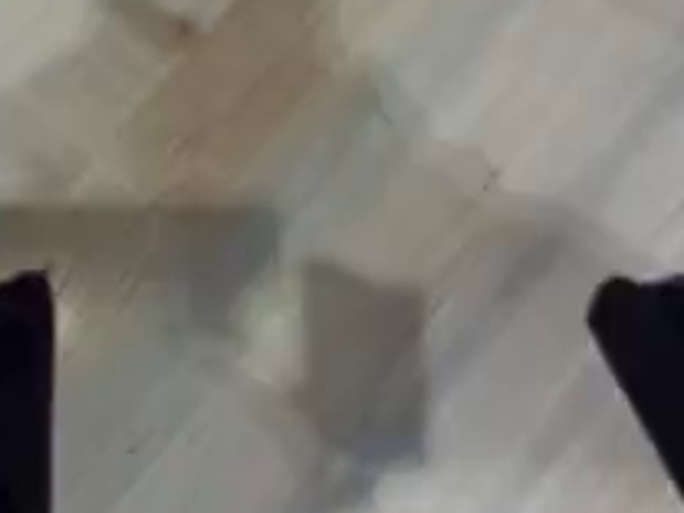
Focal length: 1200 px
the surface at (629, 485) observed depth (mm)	491
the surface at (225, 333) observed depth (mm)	455
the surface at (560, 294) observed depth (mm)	491
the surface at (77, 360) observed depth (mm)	439
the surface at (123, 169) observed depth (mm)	450
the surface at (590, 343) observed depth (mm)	492
